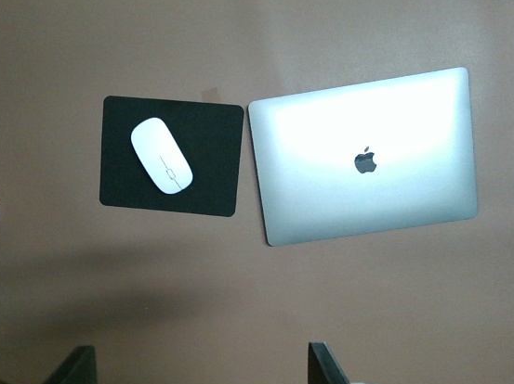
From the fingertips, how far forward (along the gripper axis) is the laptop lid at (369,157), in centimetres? 35.6 centimetres
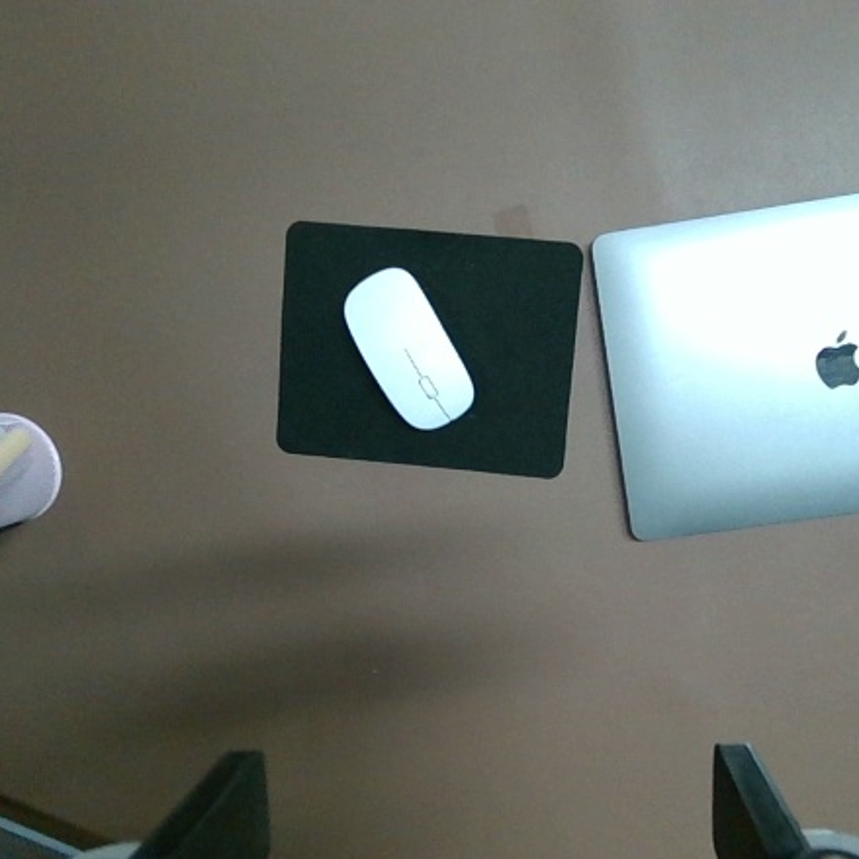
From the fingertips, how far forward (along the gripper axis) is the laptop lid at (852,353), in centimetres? 35.5 centimetres
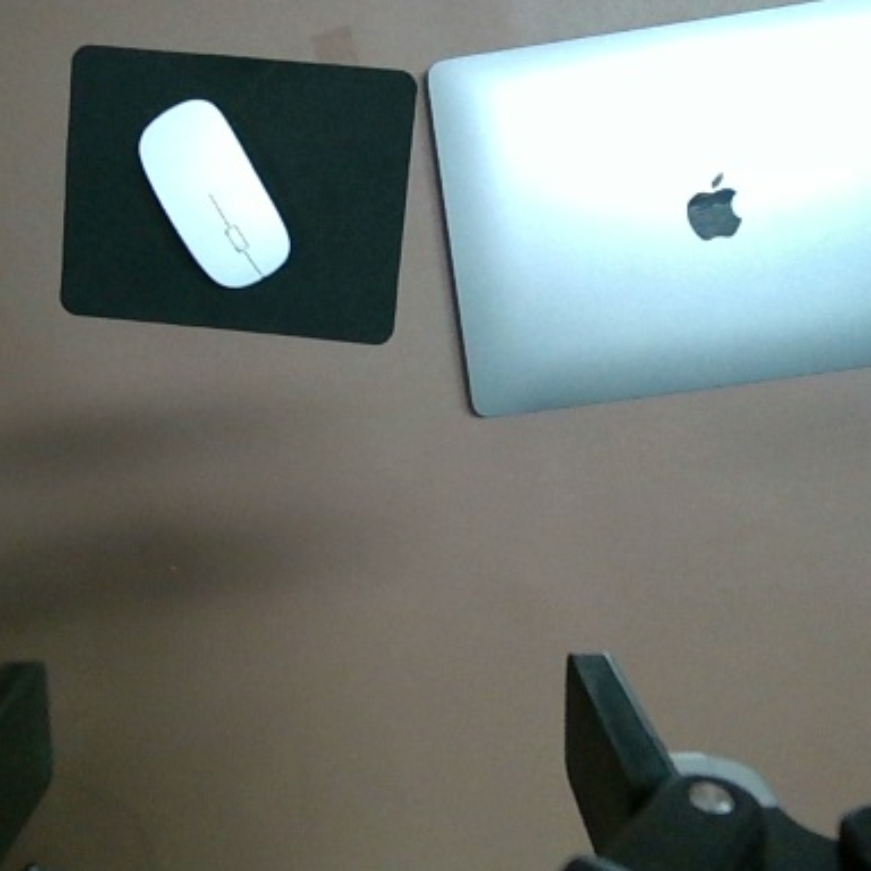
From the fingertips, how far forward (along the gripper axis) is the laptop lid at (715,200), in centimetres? 35.4 centimetres
